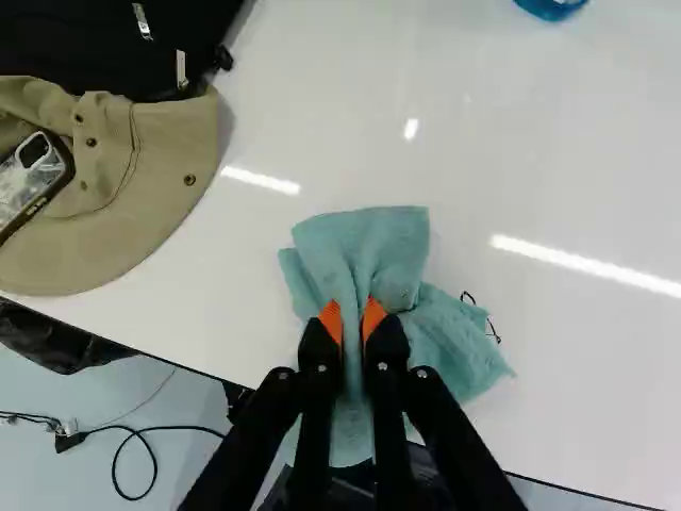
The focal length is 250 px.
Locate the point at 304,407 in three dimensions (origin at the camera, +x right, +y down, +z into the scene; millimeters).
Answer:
(-19, 60, 105)

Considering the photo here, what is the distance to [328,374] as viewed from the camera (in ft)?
0.398

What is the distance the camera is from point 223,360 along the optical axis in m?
0.219

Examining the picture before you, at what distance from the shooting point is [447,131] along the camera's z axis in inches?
10.17

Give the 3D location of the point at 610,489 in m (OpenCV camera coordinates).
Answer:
(0.196, 0.170, 0.178)

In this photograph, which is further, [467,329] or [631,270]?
[631,270]

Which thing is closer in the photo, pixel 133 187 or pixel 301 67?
pixel 133 187

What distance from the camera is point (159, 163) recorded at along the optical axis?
0.259 metres

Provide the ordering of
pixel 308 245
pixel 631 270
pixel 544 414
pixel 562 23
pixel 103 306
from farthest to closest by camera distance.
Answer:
pixel 562 23
pixel 103 306
pixel 631 270
pixel 544 414
pixel 308 245

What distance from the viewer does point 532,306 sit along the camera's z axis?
214 mm

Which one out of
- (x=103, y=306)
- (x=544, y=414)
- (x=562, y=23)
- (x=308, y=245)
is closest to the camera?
(x=308, y=245)

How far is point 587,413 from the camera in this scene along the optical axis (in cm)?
19.2

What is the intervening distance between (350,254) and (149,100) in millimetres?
271

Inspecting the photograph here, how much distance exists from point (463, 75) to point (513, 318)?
0.260m

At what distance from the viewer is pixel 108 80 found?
24.7 cm

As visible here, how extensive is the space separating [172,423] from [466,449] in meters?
1.206

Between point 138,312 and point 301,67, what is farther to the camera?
point 301,67

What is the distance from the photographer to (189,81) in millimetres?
259

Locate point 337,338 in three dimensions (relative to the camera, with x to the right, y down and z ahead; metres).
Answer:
(-0.006, 0.037, 0.128)

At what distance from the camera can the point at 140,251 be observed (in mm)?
244

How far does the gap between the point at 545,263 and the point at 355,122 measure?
22.7 cm

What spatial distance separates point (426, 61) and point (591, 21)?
21.2 centimetres

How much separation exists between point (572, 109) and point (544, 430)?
308 millimetres
